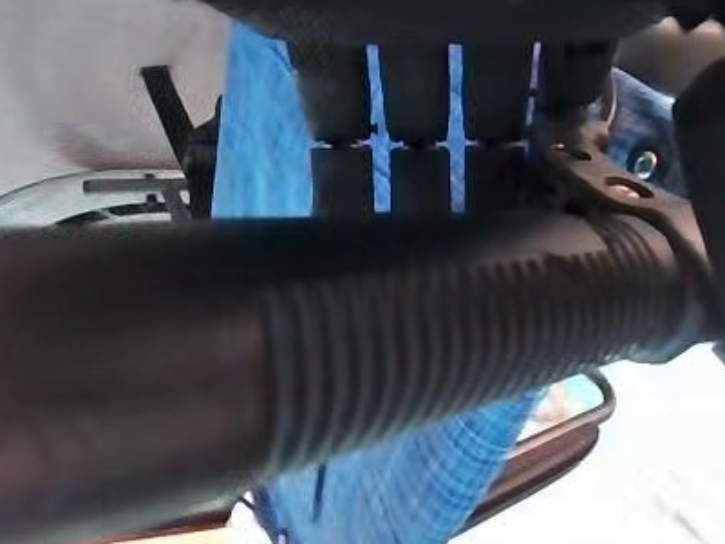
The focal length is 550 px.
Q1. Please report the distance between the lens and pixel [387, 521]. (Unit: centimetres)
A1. 18.4

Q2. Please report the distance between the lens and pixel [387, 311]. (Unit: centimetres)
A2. 6.3

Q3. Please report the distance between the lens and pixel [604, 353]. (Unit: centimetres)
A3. 7.3

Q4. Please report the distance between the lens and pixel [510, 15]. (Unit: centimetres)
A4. 6.3

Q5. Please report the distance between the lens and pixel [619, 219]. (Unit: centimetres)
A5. 8.1

